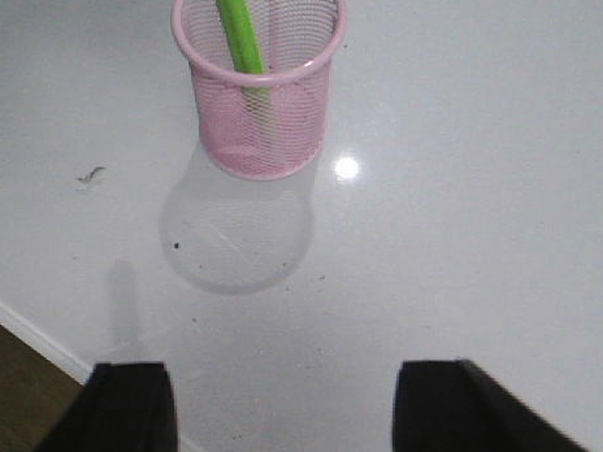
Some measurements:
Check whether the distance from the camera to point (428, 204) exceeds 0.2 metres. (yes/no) yes
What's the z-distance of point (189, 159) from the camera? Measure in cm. 40.7 centimetres
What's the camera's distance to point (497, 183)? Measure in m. 0.406 metres
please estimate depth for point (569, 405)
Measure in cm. 34.4 centimetres
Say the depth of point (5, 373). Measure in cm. 104.4 centimetres
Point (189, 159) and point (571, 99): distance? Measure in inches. 10.1 inches
